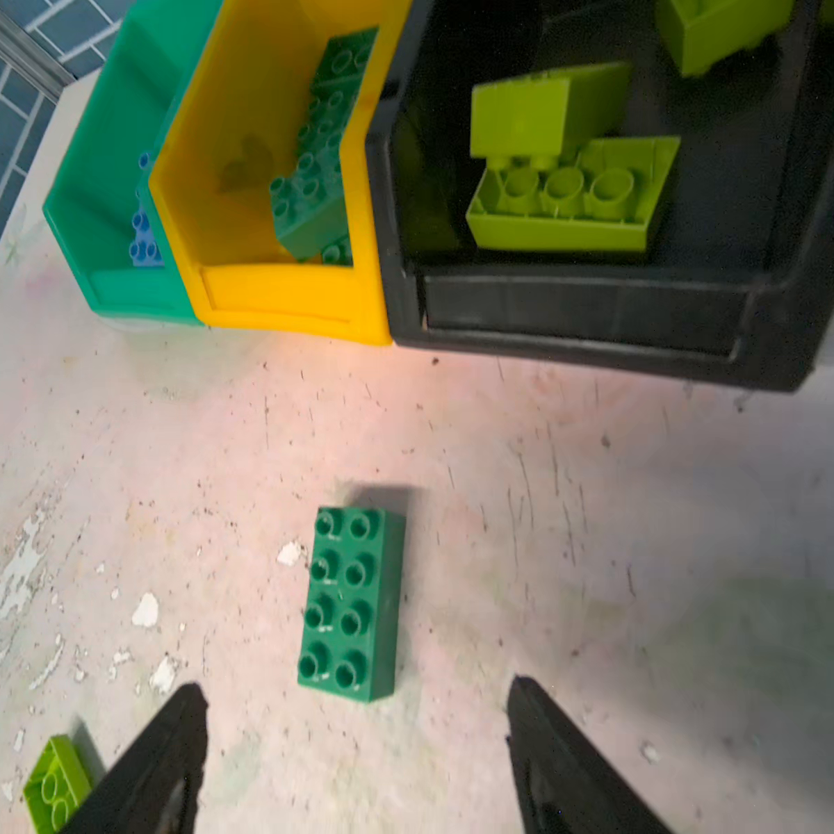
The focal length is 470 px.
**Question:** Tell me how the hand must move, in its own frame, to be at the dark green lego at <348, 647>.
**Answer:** Right by 0.1 cm, down by 5.3 cm, forward by 5.9 cm.

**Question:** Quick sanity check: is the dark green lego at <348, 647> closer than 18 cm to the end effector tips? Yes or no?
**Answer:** Yes.

